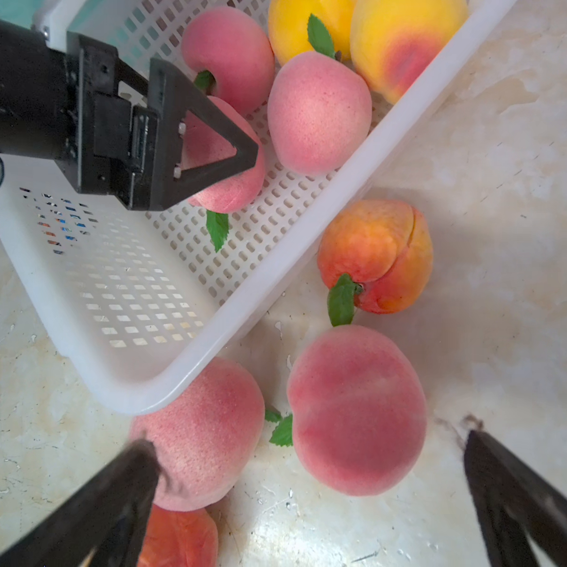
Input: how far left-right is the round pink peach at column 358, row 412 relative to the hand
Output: Right by 2.2 cm.
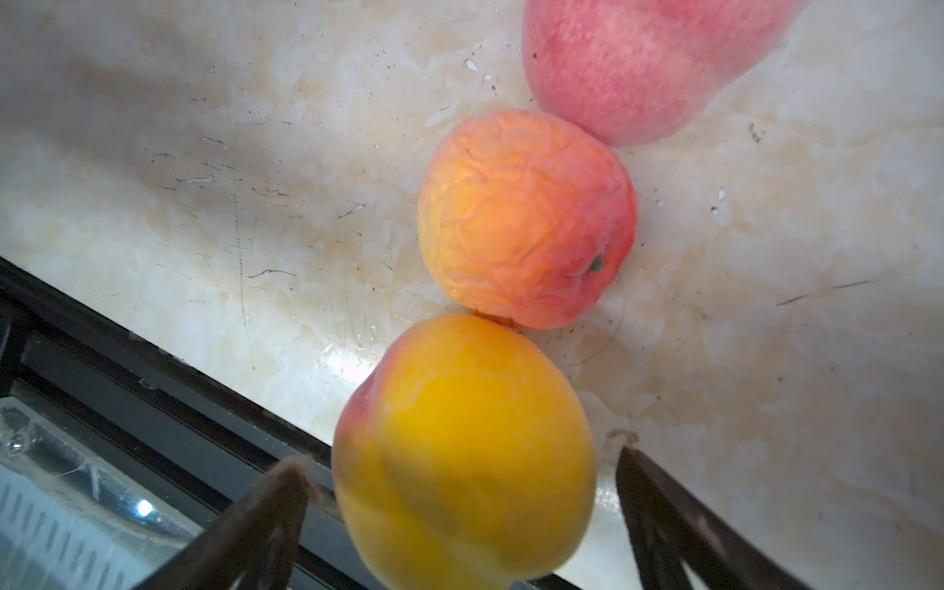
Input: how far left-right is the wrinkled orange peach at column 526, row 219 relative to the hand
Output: Right by 1.7 cm.
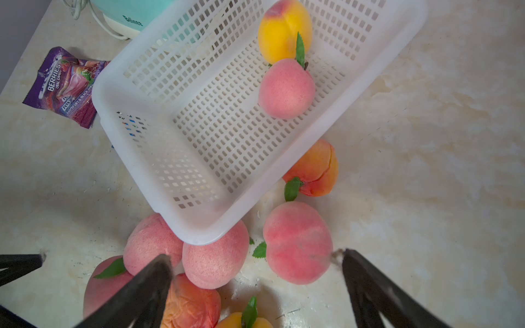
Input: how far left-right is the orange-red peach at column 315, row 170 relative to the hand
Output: Right by 6.6 cm.
